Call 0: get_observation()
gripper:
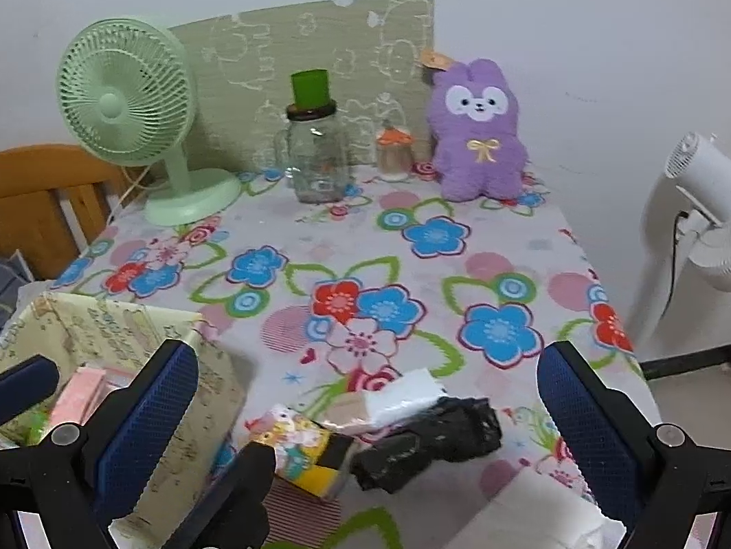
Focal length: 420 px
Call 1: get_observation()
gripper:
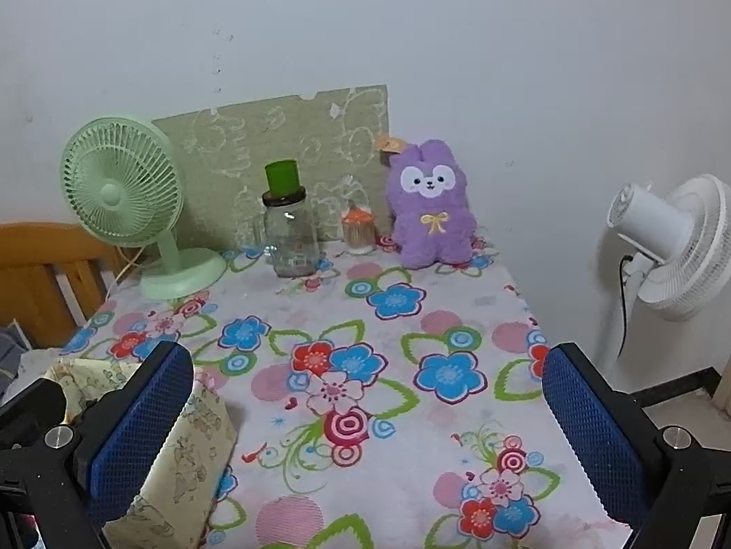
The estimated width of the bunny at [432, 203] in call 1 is 130 millimeters.
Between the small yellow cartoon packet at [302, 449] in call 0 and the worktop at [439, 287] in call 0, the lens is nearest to the small yellow cartoon packet.
